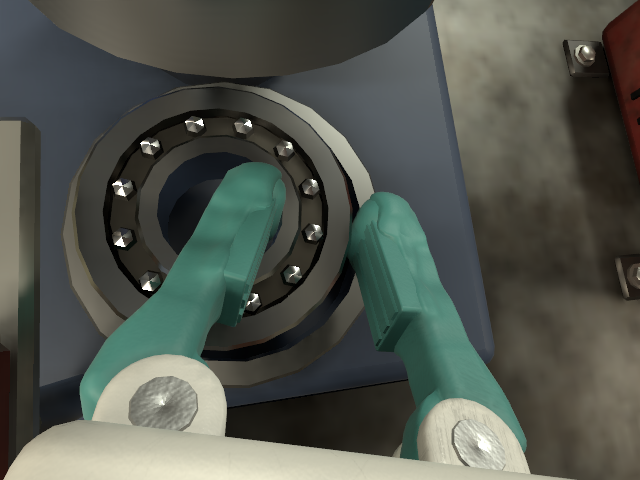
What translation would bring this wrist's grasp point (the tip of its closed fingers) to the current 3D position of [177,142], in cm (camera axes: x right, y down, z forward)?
(-3.8, -1.9, -0.6)

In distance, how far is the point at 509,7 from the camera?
273 mm

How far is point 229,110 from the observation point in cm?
11.9

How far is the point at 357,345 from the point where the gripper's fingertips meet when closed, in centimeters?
5.9

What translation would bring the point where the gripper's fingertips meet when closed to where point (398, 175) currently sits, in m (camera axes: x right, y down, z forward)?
(0.033, -0.018, 0.052)

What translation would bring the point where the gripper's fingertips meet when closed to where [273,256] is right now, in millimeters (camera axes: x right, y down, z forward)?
(-11, 12, -9)

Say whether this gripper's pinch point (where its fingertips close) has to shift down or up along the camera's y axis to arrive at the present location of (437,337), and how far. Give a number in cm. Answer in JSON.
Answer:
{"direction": "down", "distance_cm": 2.8}

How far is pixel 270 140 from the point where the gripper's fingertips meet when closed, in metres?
0.024

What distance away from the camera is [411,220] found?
11.3 centimetres

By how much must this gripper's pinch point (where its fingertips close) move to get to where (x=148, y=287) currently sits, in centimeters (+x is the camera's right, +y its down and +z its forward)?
(-4.1, 2.0, -1.7)

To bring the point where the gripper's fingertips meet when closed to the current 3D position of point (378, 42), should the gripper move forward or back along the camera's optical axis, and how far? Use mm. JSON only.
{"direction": "back", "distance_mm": 29}

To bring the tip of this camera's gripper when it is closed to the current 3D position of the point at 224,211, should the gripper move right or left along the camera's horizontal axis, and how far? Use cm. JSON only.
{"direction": "left", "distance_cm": 2.1}

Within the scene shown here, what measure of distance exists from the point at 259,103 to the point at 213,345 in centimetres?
6.7

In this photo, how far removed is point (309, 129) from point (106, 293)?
0.068m

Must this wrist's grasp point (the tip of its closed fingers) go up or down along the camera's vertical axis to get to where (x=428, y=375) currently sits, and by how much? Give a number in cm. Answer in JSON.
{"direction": "down", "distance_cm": 3.5}

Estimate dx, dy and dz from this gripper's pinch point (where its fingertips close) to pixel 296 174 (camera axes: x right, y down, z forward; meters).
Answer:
(-0.006, -0.011, 0.000)

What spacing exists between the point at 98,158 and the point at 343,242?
67mm

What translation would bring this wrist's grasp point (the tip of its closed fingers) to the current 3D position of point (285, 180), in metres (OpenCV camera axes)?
(-0.009, -0.008, -0.004)

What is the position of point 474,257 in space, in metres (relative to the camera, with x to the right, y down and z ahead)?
(0.063, 0.007, 0.175)

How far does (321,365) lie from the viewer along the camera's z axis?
0.152 m
